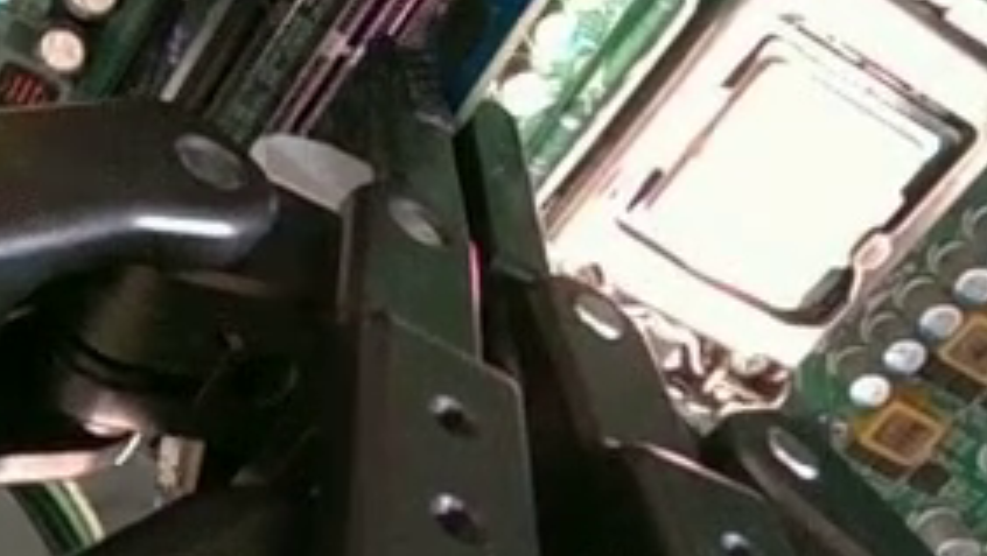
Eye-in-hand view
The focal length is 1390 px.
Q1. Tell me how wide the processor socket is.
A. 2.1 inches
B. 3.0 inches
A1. A. 2.1 inches

